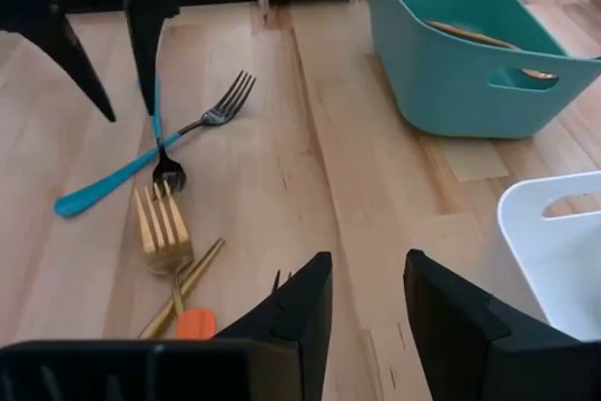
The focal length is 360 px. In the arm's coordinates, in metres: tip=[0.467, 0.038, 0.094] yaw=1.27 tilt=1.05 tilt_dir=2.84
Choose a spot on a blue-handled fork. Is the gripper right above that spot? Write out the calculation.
Blue-handled fork: pixel (71, 204)
Going straight down, the gripper lands at: (355, 361)
Offset right in the picture ~ -0.188 m
Offset up in the picture ~ 0.096 m
Picture right, in the arm's axes = (cos(yaw), sin(yaw)) = (cos(1.27), sin(1.27)) = (0.296, 0.955)
Picture up, in the arm's axes = (-sin(yaw), cos(yaw)) = (-0.955, 0.296)
Move = offset right * picture right + offset up * picture up = -0.188 * (0.296, 0.955) + 0.096 * (-0.955, 0.296) = (-0.147, -0.151) m
Goal = tip + move = (0.467, 0.038) + (-0.147, -0.151) = (0.320, -0.113) m
Distance to move = sqrt((-0.147)**2 + (-0.151)**2) = 0.211 m
Lined up (within 0.02 m)? 0.211 >= 0.02, so no
